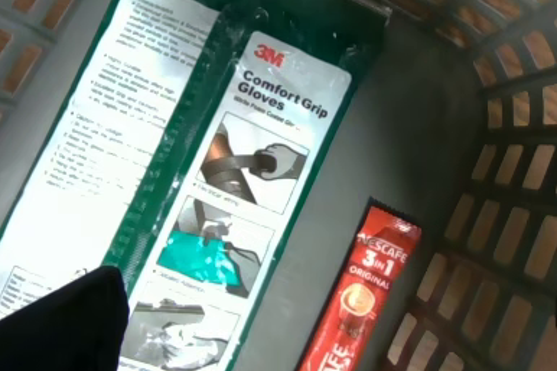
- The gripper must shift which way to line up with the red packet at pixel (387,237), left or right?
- Right.
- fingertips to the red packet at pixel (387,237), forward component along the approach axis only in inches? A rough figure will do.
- 6 in.
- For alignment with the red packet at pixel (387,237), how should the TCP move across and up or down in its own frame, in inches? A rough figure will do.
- Right by 1 in and down by 4 in.
